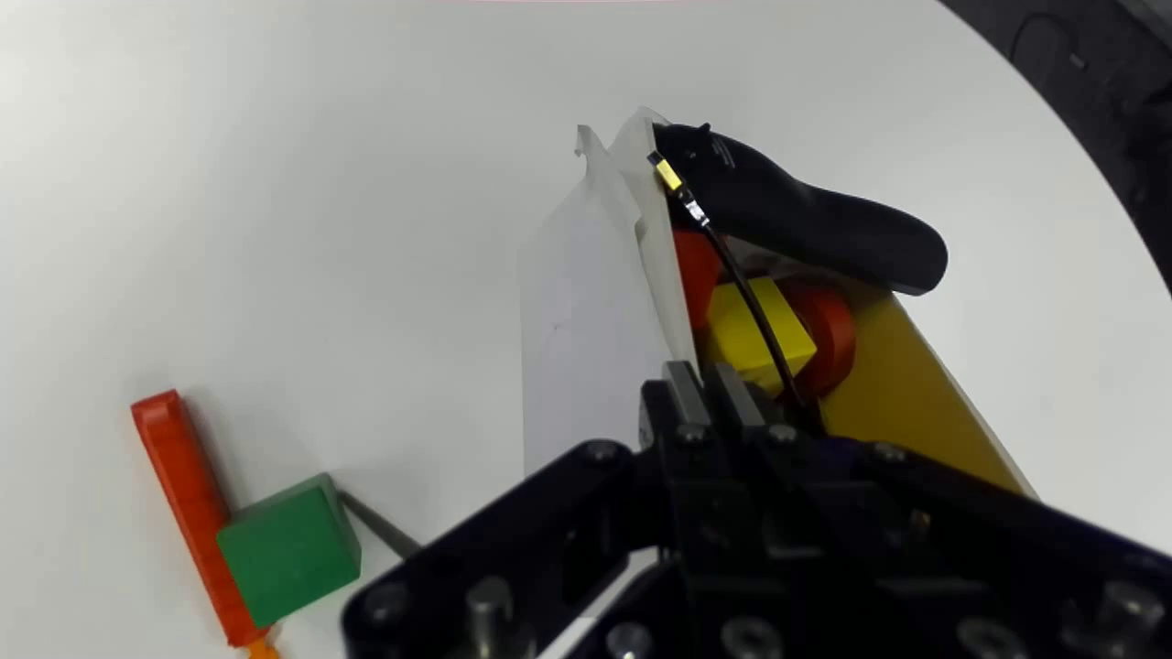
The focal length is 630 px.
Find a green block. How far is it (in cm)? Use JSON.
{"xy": [290, 547], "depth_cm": 30.0}
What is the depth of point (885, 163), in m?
0.48
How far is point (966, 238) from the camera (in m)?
0.50
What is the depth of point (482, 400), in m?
0.38
